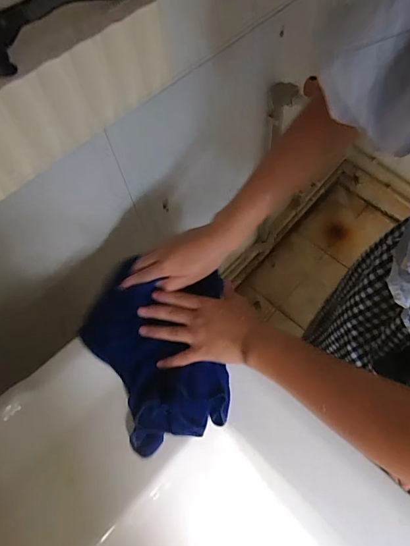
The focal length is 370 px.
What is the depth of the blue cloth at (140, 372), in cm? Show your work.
Edges: (136, 257), (137, 454)
True size ≈ 23.4 cm
Size in pixels = sqrt((137 - 136)^2 + (454 - 257)^2) = 197 px
Distance from the camera = focal length * true size / size in pixels = 370 * 23.4 / 197 = 43.9 cm
